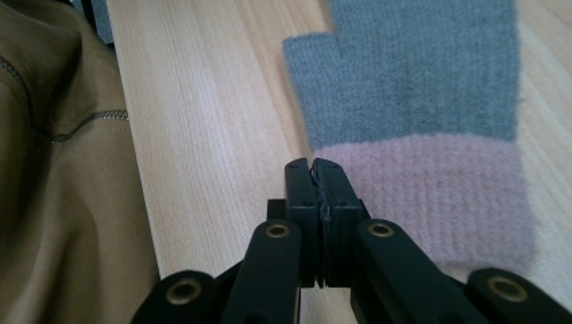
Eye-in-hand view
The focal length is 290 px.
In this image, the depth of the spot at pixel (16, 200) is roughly 0.176m.
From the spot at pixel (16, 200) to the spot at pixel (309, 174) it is 0.189m.
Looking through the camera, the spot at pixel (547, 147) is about 0.125m away.
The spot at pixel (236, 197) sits 0.146m from the camera.
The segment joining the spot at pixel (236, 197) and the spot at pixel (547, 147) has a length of 0.140m.
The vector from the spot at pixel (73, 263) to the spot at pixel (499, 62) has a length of 0.247m.
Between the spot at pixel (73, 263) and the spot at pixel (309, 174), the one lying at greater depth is the spot at pixel (73, 263).
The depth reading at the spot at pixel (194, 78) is 0.169m.
